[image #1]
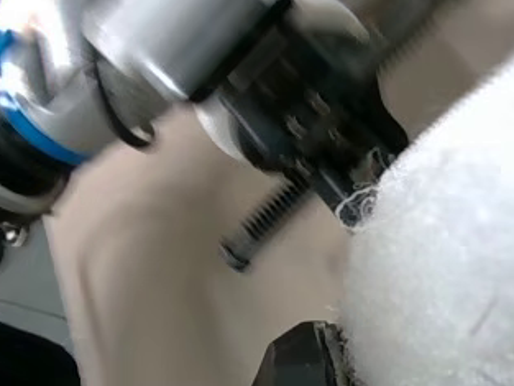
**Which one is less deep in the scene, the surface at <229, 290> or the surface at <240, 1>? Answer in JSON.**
{"estimate": "surface at <240, 1>"}

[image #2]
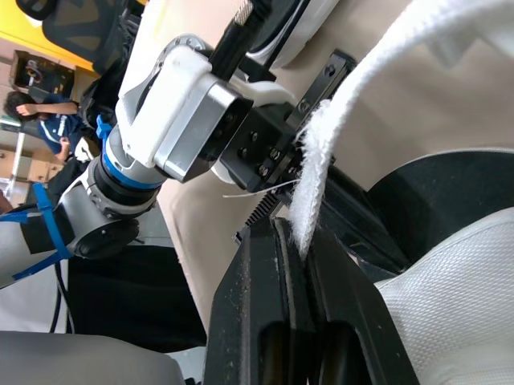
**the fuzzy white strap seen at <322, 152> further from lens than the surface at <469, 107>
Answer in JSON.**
{"estimate": false}

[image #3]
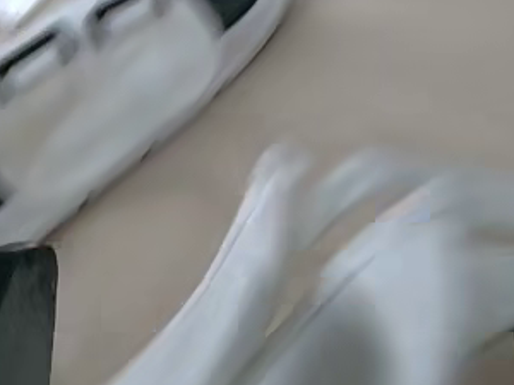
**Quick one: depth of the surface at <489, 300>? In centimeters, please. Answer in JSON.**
{"estimate_cm": 8.2}

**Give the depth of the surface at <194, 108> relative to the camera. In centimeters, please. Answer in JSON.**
{"estimate_cm": 29.3}

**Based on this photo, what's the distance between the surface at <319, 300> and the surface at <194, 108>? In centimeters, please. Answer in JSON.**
{"estimate_cm": 20.9}

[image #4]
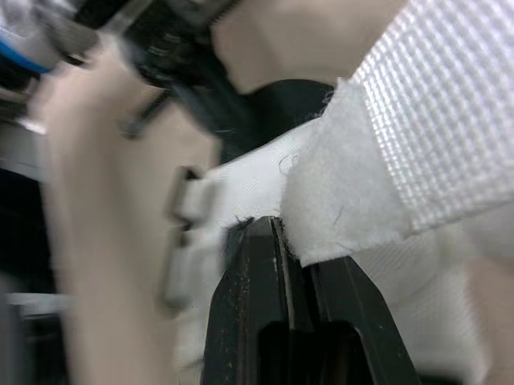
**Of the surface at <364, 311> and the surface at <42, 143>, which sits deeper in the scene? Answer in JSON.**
{"estimate": "surface at <42, 143>"}

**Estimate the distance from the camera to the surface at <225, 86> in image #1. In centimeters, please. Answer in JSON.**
{"estimate_cm": 19.8}

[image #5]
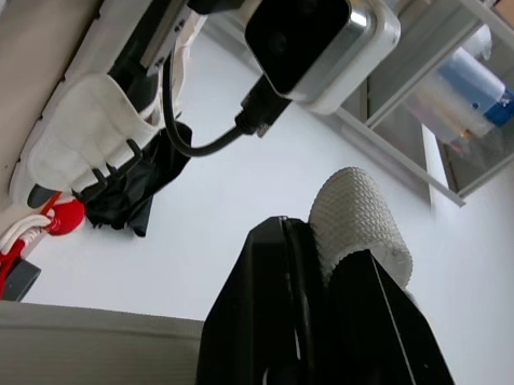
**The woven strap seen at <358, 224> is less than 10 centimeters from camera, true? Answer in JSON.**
{"estimate": true}

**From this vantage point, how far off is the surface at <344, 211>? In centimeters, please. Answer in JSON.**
{"estimate_cm": 8.3}

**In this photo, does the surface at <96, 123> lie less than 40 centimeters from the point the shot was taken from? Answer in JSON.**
{"estimate": true}

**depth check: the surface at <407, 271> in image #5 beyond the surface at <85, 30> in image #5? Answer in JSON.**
{"estimate": false}

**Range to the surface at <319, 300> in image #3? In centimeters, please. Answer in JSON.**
{"estimate_cm": 9.4}

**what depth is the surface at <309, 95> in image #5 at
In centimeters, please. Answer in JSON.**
{"estimate_cm": 16.3}

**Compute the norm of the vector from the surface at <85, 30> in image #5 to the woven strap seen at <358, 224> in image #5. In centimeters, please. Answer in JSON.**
{"estimate_cm": 25.2}

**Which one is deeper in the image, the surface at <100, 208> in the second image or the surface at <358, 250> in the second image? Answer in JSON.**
{"estimate": "surface at <100, 208> in the second image"}

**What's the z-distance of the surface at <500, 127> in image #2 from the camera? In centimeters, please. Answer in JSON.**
{"estimate_cm": 14.4}

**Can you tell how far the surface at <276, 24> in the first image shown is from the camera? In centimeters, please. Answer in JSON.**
{"estimate_cm": 19.4}

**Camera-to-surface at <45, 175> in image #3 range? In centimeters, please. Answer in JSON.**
{"estimate_cm": 27.2}

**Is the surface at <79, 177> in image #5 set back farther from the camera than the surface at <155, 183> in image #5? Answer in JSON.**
{"estimate": false}

